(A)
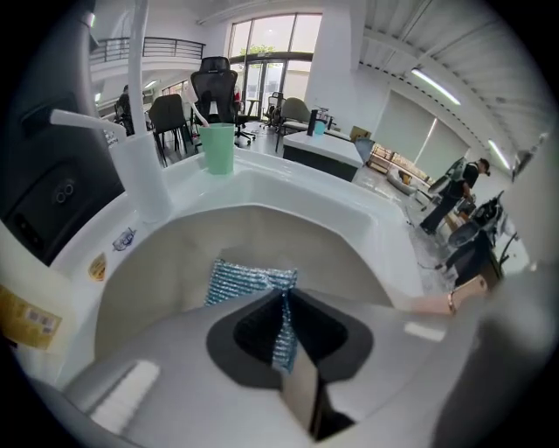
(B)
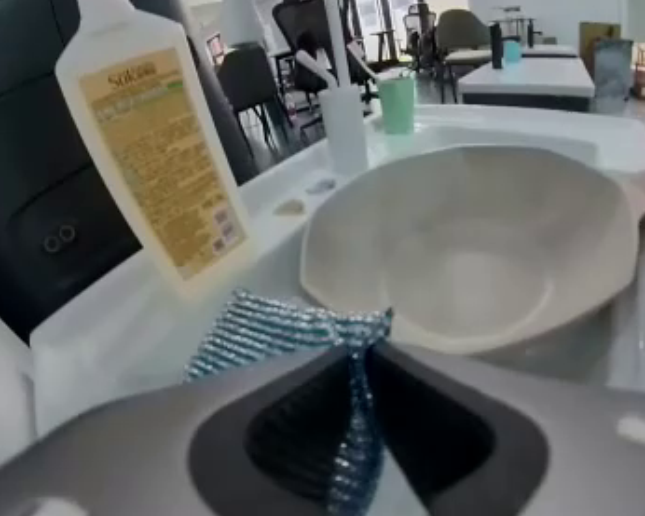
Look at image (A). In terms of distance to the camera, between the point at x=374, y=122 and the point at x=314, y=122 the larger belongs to the point at x=374, y=122.
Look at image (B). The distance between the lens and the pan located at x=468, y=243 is 0.32 m.
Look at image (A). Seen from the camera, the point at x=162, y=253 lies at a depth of 0.14 m.
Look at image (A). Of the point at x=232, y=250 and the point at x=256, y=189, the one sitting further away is the point at x=256, y=189.
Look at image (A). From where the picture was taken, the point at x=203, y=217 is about 0.17 m away.
